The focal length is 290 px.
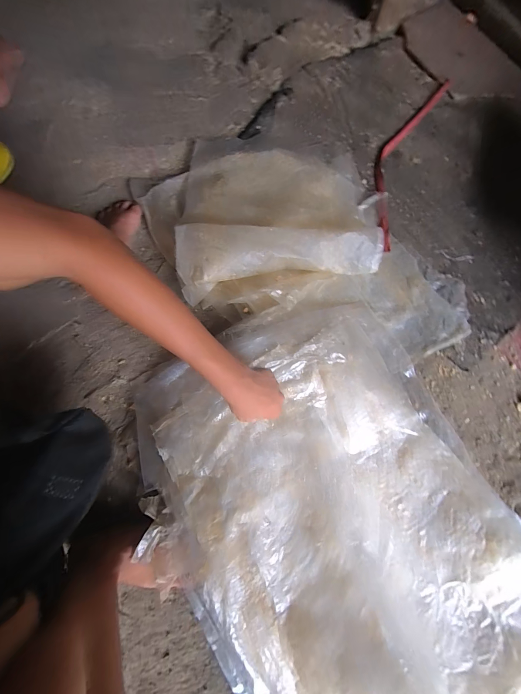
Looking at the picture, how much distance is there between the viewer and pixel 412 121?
28.14 inches

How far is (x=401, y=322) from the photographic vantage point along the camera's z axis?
576 millimetres

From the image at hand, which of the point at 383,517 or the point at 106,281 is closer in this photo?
the point at 106,281

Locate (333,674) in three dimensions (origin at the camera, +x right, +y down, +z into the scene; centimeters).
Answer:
(9.4, 42.5, 38.2)

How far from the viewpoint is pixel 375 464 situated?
0.480m

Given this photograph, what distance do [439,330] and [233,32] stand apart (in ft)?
3.342

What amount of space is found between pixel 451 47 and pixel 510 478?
3.679 feet

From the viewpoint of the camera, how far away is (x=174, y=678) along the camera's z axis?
15.90 inches

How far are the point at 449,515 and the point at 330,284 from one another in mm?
426

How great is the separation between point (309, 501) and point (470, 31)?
129.9 cm

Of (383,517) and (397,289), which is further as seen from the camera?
(397,289)

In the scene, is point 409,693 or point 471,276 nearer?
point 409,693

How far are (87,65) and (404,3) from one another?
0.859 meters

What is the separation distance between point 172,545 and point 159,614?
0.115m

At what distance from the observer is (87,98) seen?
0.752 m

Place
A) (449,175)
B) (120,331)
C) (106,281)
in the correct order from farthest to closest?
(449,175) > (120,331) > (106,281)

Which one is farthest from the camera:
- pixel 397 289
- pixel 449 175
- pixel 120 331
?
pixel 449 175

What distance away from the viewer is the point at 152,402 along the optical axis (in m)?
0.486

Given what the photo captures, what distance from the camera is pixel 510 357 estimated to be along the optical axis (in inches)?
22.68

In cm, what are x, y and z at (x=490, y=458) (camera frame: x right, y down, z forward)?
(40.7, 19.8, 52.3)

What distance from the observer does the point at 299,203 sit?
0.625 m

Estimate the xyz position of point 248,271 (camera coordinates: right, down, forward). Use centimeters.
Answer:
(-2.1, -13.7, 53.7)

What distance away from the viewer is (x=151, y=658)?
40.8 cm
